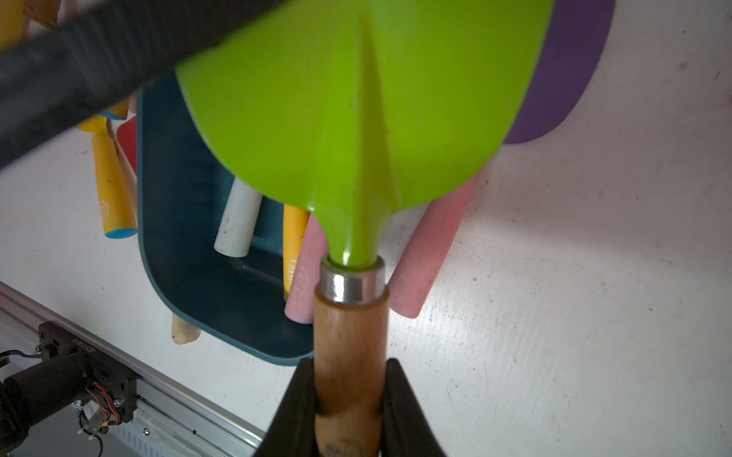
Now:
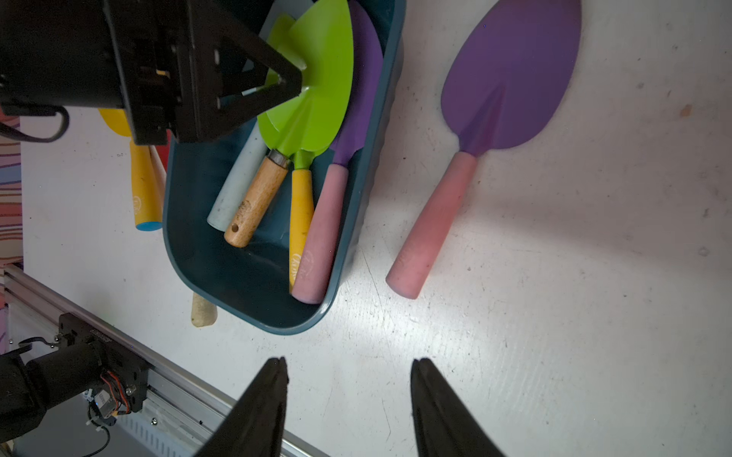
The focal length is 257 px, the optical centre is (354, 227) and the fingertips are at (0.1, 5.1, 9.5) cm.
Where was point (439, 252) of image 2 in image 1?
[442, 265]
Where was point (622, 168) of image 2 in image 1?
[655, 166]
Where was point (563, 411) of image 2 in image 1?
[576, 428]
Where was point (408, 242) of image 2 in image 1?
[407, 255]
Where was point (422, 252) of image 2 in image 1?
[423, 267]
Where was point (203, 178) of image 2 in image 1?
[174, 184]
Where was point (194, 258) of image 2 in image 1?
[175, 274]
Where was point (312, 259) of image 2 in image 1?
[307, 277]
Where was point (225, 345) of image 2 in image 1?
[214, 356]
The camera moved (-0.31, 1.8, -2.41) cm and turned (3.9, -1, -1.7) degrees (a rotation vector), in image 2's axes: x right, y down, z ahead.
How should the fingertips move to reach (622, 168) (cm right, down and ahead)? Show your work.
In image 1: (655, 166)
Lens distortion: small
With the camera's turn undone = (655, 166) rotated by (-3.9, 1, 1.7) degrees = (663, 192)
Shift in x = 663 - 622 = 41 px
Pixels from centre = 663 - 354 = 309 px
Depth = (focal length * move right - pixels from centre * move ahead) / shift = (257 * (-0.31) - 309 * (-2.41)) / 41 = (-79.67 - (-744.69)) / 41 = 665.02 / 41 = 16.2 cm
Right of the camera ~ 17.0 cm
Down from the camera ~ -3.5 cm
Offset = (right, down, depth) - fingertips = (17.0, -3.5, 16.2) - (0.1, 5.1, 9.5) = (16.9, -8.6, 6.7) cm
Between the fingers? no
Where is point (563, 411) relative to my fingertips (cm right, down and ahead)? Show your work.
In image 1: (576, 428)
Lens distortion: small
With the camera's turn undone = (576, 428) rotated by (-3.9, 1, 1.7) degrees = (591, 469)
Shift in y = 469 - 411 = 58 px
Pixels from centre = 469 - 227 = 242 px
Depth = (focal length * move down - pixels from centre * move ahead) / shift = (257 * 1.8 - 242 * (-2.41)) / 58 = (462.6 - (-583.22)) / 58 = 1045.82 / 58 = 18.0 cm
Right of the camera ~ 14.8 cm
Down from the camera ~ 12.0 cm
Offset = (right, down, depth) - fingertips = (14.8, 12.0, 18.0) - (0.1, 5.1, 9.5) = (14.7, 6.9, 8.5) cm
Between the fingers? no
